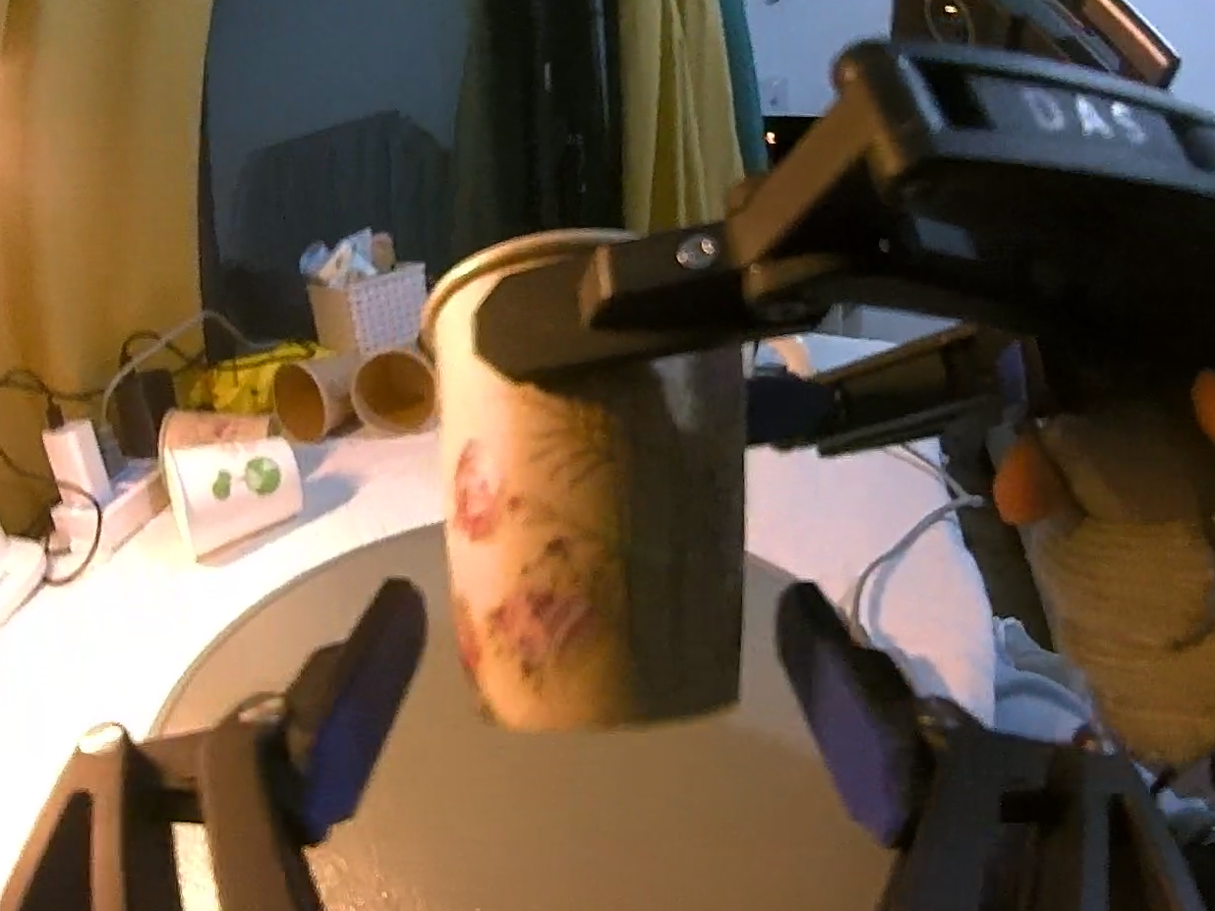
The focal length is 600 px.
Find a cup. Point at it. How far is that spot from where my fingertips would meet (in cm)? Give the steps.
Where the fingertips would meet: at (594, 596), depth ≈ 13.1 cm
Cup: at (597, 523), depth ≈ 9.4 cm
Ahead = object depth − fingertip depth = 9.4 − 13.1 = -3.7 cm
Right of the fingertips ≈ 0.0 cm
Down from the fingertips ≈ -2.2 cm
Distance = √(ahead² + right² + down²) = √((-3.7)² + 0.0² + (-2.2)²) = 4.3 cm
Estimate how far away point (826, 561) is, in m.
0.300
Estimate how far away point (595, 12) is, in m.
1.056
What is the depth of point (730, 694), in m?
0.103
